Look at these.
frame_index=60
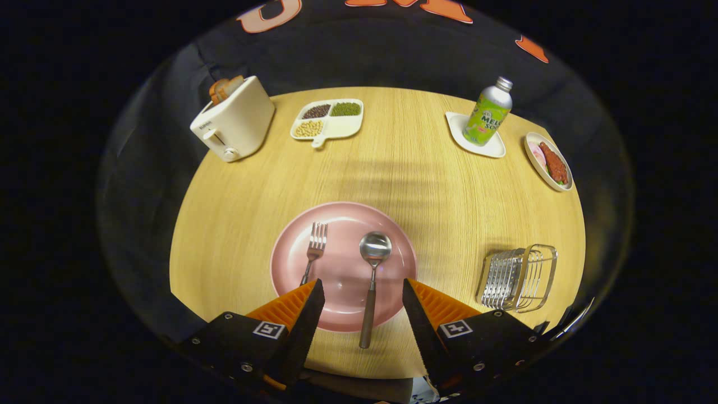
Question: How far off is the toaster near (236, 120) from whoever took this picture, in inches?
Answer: roughly 9.8 in

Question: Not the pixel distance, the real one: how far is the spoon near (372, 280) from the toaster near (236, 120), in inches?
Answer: roughly 15.8 in

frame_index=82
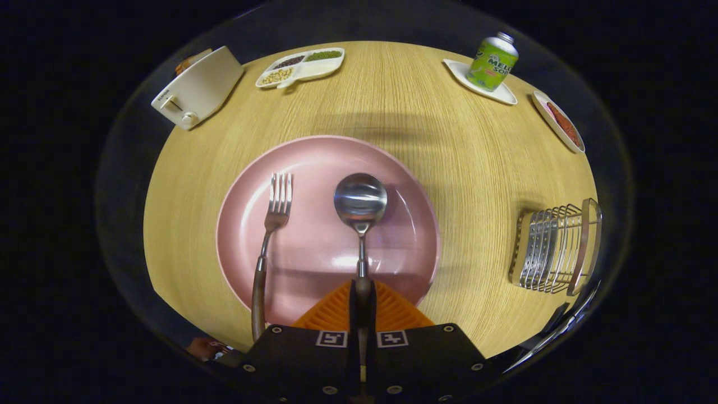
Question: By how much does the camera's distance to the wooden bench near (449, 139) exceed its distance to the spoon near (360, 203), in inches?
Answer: roughly 1.8 in

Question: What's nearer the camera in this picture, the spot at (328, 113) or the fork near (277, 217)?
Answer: the fork near (277, 217)

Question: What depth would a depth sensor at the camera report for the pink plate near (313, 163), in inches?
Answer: roughly 6.9 in

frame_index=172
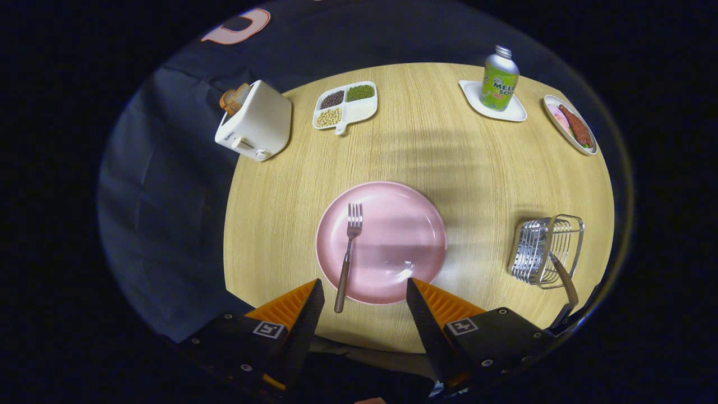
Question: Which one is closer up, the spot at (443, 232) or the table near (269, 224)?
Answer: the spot at (443, 232)

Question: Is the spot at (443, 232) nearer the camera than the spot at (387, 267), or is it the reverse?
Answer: the spot at (443, 232)

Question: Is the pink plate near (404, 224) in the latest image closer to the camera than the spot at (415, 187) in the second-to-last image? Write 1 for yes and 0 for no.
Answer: 0

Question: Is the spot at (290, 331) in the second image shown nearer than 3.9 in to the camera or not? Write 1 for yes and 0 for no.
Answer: 1

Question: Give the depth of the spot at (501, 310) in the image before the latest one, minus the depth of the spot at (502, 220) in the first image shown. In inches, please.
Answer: -4.3 in

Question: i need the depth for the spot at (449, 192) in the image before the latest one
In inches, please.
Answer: roughly 6.8 in

